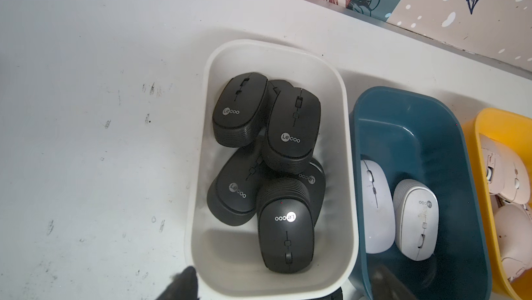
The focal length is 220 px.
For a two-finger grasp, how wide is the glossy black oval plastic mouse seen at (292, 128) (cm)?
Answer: 5.6 cm
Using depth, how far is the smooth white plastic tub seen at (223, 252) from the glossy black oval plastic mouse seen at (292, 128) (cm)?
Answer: 14.8 cm
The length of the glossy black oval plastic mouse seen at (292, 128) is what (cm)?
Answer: 9.6 cm
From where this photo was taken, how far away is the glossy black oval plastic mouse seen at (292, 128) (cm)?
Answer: 23.9 cm
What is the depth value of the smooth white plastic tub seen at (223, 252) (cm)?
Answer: 24.2 cm
